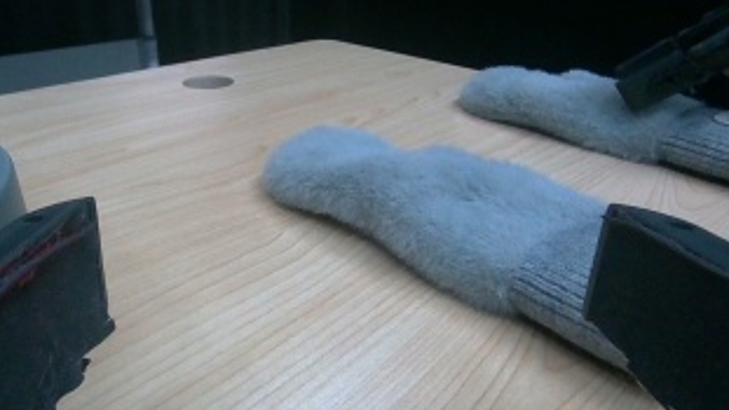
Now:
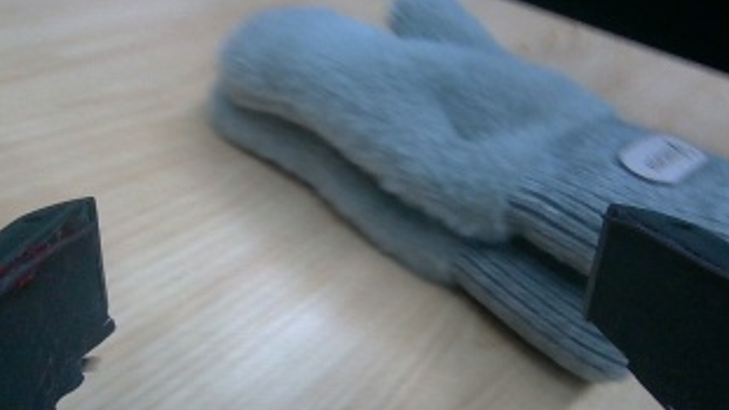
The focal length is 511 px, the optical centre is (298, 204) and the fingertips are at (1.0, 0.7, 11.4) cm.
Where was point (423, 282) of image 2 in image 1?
[484, 314]
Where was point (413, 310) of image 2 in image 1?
[479, 339]
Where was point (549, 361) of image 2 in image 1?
[626, 378]
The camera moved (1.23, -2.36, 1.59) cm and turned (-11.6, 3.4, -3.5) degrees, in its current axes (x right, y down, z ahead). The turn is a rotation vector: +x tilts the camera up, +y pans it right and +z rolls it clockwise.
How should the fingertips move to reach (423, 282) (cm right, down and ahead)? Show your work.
Match in image 1: (484, 314)
Lens distortion: small
Corrected for the turn = (484, 314) rotated by (11.6, -3.4, 3.5) degrees = (443, 218)
Shift in y = 218 − 282 = -64 px
Pixels from centre = 218 − 204 = 14 px
Depth = (focal length × move down − pixels from centre × move ahead) ÷ shift = (511 × (-2.36) − 14 × 1.59) ÷ (-64) = (-1205.96 − 22.26) ÷ (-64) = -1228.22 ÷ (-64) = 19.2 cm
Right of the camera = (x − centre x) × depth ÷ focal length = (423 − 298) × 19.2 ÷ 511 = 4.7 cm
Down from the camera = (y − centre y) × depth ÷ focal length = (282 − 204) × 19.2 ÷ 511 = 2.9 cm
Offset = (right, down, depth) − fingertips = (4.7, 2.9, 19.2) − (1.0, 0.7, 11.4) = (3.7, 2.2, 7.8) cm
Between the fingers? no
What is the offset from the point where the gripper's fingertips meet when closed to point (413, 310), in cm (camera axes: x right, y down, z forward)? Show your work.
Match in image 1: (479, 339)
Lens distortion: small
Corrected for the turn = (479, 339) rotated by (11.6, -3.4, 3.5) degrees = (435, 240)
Shift in y = 240 − 310 = -70 px
Pixels from centre = 240 − 204 = 36 px
Depth = (focal length × move down − pixels from centre × move ahead) ÷ shift = (511 × (-2.36) − 36 × 1.59) ÷ (-70) = (-1205.96 − 57.24) ÷ (-70) = -1263.2 ÷ (-70) = 18.0 cm
Right of the camera = (x − centre x) × depth ÷ focal length = (413 − 298) × 18.0 ÷ 511 = 4.1 cm
Down from the camera = (y − centre y) × depth ÷ focal length = (310 − 204) × 18.0 ÷ 511 = 3.7 cm
Offset = (right, down, depth) − fingertips = (4.1, 3.7, 18.0) − (1.0, 0.7, 11.4) = (3.1, 3.0, 6.6) cm
Between the fingers? no
